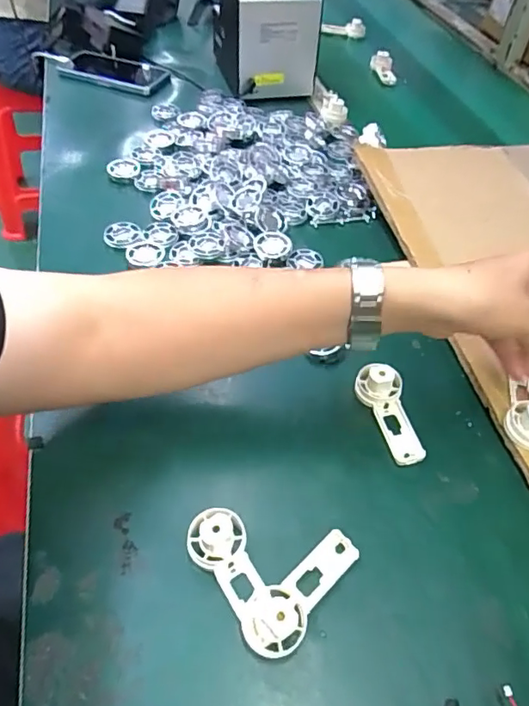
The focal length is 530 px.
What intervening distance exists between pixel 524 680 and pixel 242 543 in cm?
19.5

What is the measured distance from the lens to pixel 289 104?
80.9 centimetres

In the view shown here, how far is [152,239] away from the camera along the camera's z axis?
0.589 metres

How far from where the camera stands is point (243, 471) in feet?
1.406

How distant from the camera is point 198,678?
1.066 feet

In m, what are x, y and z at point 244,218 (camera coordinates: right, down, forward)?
(-0.022, -0.154, 0.608)

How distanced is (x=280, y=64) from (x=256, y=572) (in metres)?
0.754

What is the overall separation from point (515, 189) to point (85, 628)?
0.666m

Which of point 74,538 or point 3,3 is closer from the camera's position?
point 74,538

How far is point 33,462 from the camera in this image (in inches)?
16.33

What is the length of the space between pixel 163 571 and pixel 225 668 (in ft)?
0.242

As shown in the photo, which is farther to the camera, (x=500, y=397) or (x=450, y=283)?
(x=500, y=397)

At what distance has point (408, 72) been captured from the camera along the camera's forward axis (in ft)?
3.266

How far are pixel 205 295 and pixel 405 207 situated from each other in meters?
0.340

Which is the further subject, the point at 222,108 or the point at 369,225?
the point at 222,108

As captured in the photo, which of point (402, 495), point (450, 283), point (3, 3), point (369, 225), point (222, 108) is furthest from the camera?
point (3, 3)

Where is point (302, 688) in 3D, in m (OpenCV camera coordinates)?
(0.023, 0.202, 0.322)

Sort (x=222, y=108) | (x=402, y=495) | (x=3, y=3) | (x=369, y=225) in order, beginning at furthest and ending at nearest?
(x=3, y=3) > (x=222, y=108) > (x=369, y=225) > (x=402, y=495)

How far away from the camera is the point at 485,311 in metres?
0.360

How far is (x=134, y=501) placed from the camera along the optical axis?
0.398 m

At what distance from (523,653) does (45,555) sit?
322mm

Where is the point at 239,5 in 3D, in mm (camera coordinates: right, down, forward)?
(-34, -484, 741)

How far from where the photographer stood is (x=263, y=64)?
2.699ft
